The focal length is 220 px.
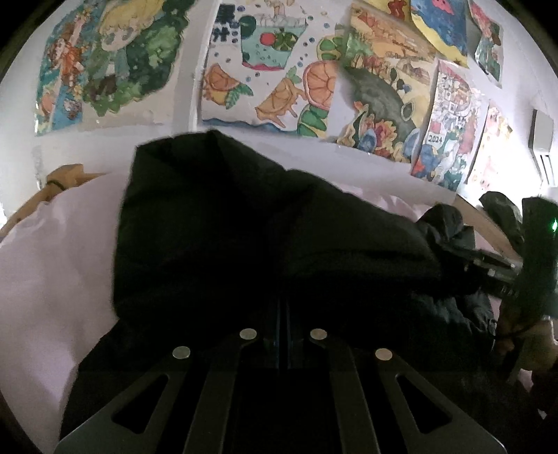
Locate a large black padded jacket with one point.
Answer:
(244, 238)

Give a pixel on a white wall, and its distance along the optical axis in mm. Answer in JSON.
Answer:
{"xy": [183, 115], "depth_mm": 343}

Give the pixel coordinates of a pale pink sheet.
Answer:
[52,272]

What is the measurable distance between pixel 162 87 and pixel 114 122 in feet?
0.452

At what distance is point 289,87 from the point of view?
0.343m

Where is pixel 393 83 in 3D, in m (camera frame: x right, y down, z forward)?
(0.262, -0.346, 0.344)

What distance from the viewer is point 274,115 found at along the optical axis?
1.221 ft

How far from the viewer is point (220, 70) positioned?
30.1 cm

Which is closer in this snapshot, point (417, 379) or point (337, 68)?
point (417, 379)

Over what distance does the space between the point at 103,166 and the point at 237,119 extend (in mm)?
344

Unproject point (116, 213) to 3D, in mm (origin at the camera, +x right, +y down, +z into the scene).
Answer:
(-171, -22, 175)

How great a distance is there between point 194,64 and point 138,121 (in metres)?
0.165

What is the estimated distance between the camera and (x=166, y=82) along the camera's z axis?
294 mm

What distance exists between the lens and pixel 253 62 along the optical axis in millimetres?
303

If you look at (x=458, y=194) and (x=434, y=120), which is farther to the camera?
(x=458, y=194)

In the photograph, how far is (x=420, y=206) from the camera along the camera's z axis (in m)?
0.445

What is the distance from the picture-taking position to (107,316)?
0.117 meters

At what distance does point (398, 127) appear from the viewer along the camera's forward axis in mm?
415

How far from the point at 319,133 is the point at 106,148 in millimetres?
490

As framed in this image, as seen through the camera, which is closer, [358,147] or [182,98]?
[182,98]
